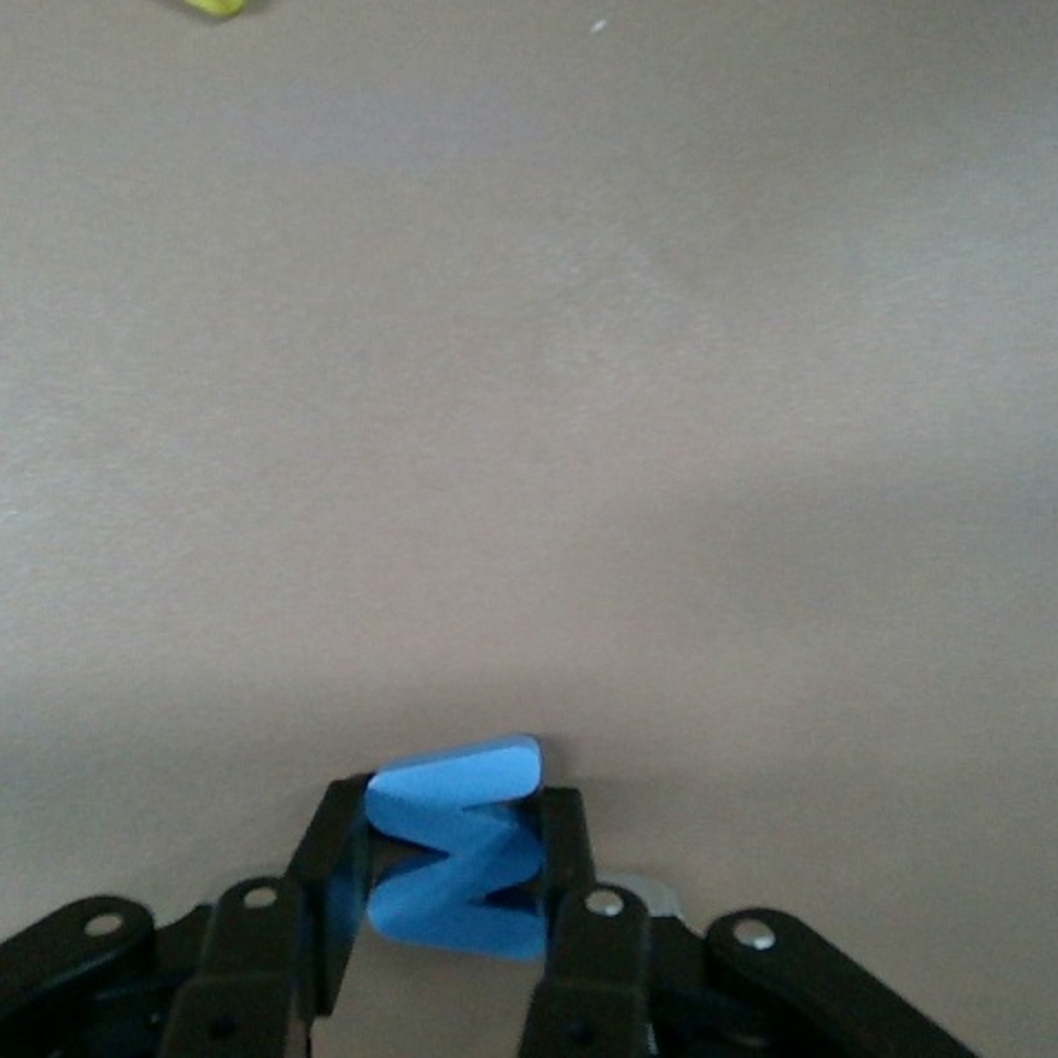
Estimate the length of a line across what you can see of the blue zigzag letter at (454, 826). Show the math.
Real size ≈ 3.4 cm
Opposite edges: (453, 751), (456, 949)
Size in pixels = sqrt((456 - 453)^2 + (949 - 751)^2) = 198 px
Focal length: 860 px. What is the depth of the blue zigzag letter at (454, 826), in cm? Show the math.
Depth = focal length * real size / size in pixels = 860 * 3.4 / 198 = 14.8 cm
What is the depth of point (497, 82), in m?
0.154
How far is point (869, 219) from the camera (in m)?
0.157
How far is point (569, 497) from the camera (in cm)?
15.7
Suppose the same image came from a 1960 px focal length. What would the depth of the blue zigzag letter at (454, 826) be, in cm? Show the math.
Depth = focal length * real size / size in pixels = 1960 * 3.4 / 198 = 33.7 cm
